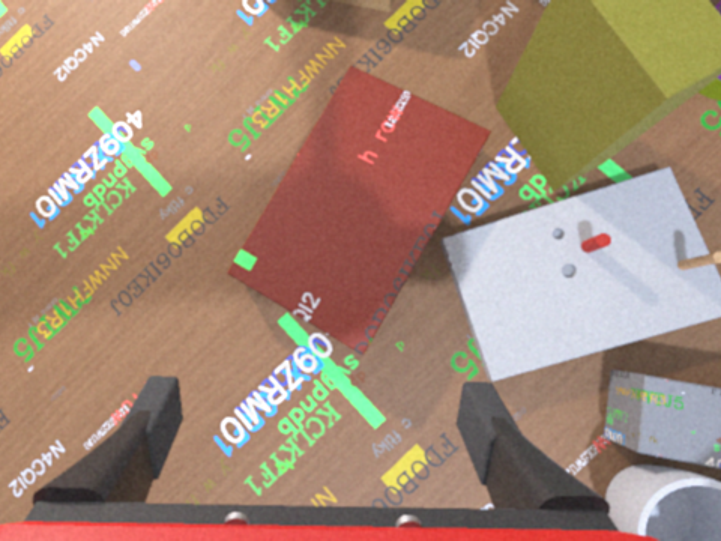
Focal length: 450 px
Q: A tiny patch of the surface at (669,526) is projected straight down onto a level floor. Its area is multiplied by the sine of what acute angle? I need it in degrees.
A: Roughly 90°.
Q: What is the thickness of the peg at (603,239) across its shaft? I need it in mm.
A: Roughly 7 mm.
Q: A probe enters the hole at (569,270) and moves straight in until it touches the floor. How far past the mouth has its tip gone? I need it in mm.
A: Roughly 4 mm.
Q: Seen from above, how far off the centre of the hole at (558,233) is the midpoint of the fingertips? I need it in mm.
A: Roughly 136 mm.
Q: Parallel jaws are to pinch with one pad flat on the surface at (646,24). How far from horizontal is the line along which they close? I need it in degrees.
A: Roughly 90°.
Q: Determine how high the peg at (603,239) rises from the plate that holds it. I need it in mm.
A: Roughly 18 mm.
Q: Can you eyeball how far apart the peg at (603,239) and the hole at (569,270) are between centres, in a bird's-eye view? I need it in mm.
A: Roughly 16 mm.
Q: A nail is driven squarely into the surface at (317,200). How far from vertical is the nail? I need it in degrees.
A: Roughly 0°.
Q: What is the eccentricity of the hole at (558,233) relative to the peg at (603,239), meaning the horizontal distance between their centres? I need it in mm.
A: Roughly 16 mm.
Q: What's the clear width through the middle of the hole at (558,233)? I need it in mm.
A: Roughly 6 mm.
